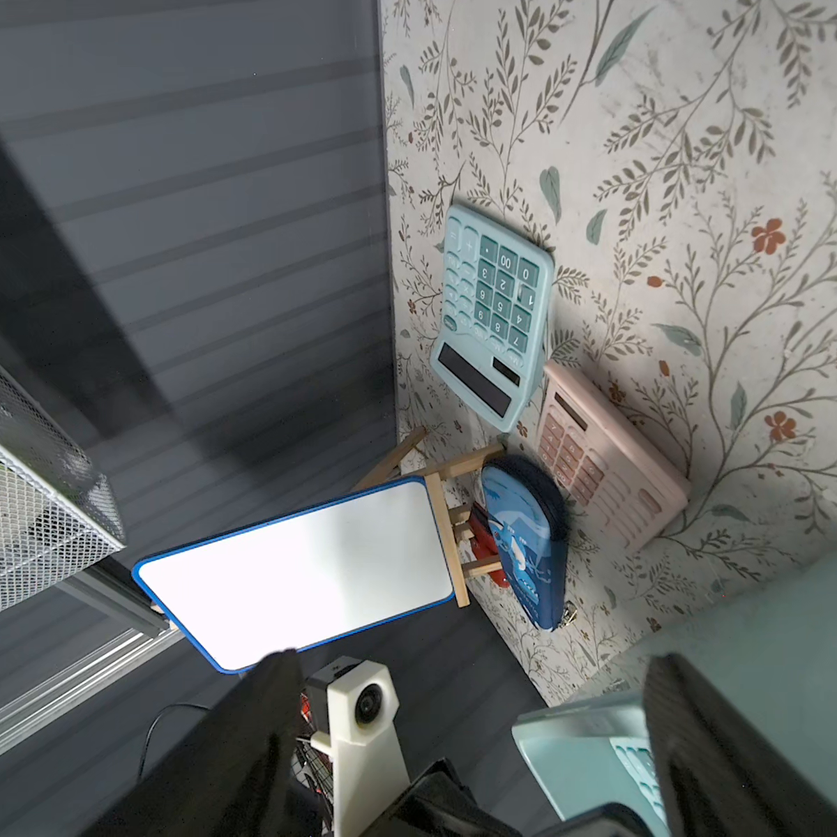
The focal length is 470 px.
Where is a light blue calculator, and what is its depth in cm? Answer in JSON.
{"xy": [499, 271], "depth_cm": 35.8}
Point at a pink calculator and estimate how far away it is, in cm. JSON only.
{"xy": [611, 469], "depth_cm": 33.2}
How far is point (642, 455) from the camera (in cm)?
30.1
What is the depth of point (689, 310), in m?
0.26
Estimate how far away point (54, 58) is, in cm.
28.7
